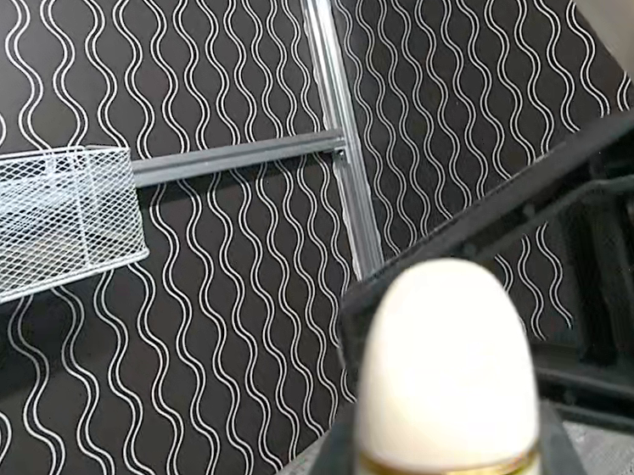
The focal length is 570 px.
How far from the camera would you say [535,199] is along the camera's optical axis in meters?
0.117

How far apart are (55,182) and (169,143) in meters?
0.263

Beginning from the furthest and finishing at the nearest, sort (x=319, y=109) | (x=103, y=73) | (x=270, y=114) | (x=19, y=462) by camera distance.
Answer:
(x=319, y=109)
(x=270, y=114)
(x=103, y=73)
(x=19, y=462)

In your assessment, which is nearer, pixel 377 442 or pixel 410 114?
pixel 377 442

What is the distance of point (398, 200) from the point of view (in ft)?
3.310

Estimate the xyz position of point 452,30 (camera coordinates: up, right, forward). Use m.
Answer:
(0.305, 0.210, 0.843)

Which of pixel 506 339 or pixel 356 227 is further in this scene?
pixel 356 227

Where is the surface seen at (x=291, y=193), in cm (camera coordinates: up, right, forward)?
(7.2, -3.5, 97.9)

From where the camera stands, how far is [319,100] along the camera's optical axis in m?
1.036

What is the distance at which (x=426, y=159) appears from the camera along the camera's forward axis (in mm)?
943

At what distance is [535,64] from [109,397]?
2.153 ft

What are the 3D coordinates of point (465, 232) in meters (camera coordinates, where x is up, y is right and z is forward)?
(0.001, 0.032, 0.122)

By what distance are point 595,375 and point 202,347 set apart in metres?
0.766

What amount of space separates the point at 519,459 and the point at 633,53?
0.379ft

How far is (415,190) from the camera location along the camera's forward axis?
97.5cm

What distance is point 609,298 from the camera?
0.396 feet

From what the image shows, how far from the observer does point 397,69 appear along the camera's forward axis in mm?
945

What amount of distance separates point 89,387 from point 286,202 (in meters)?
0.356

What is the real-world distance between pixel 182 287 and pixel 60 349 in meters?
0.151

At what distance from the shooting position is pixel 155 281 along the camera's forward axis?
813 mm

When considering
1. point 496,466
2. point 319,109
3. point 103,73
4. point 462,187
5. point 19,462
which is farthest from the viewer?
point 319,109

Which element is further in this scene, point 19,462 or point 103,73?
point 103,73

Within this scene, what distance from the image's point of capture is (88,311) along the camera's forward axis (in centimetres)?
75.4
